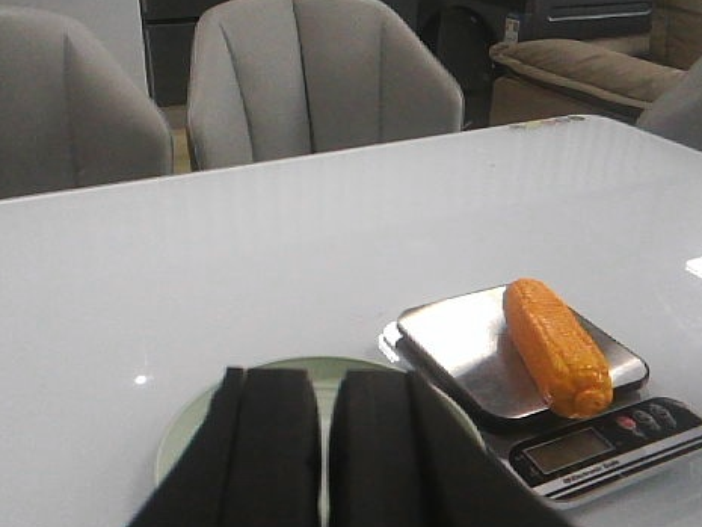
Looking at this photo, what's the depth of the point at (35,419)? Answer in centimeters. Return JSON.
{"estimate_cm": 51.1}

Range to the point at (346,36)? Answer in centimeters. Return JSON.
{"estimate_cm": 127.4}

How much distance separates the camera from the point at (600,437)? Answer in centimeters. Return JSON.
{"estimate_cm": 47.8}

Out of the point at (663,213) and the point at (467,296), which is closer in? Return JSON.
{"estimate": "point at (467,296)"}

